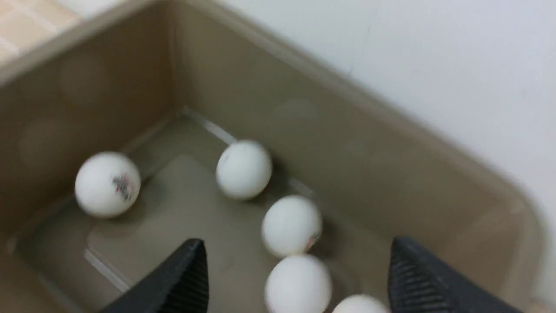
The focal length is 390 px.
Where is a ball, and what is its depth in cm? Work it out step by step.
Pixel: (109, 178)
Opposite edges: (107, 152), (107, 217)
Apparent span = 217 - 152 = 65 px
Physical span ≈ 4.4 cm
Distance = focal length · physical span / apparent span = 390 · 4.4 / 65 = 26.4 cm
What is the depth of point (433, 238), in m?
0.269
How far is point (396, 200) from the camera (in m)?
0.269
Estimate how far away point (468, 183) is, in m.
0.235
